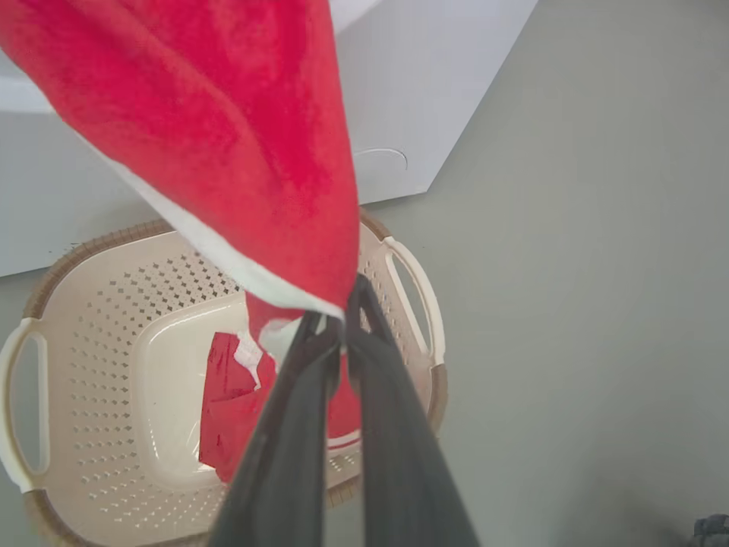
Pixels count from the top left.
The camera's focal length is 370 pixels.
Camera-to-basket at (96, 365) range (inches)? Number only. Answer: 13.4
Can you tell me whether the point at (118, 484) or the point at (560, 247) is closer to the camera? Answer: point at (118, 484)
Distance of the point at (560, 247) relative to the point at (17, 178) (inches)? Number only. Answer: 25.2
How far into the scene is the point at (39, 149), counting from the camera (inches)? Number only. Answer: 10.3
Please compute the straight-line distance between the point at (714, 297) and the point at (147, 348). Give it in inches. Number only. Answer: 31.3
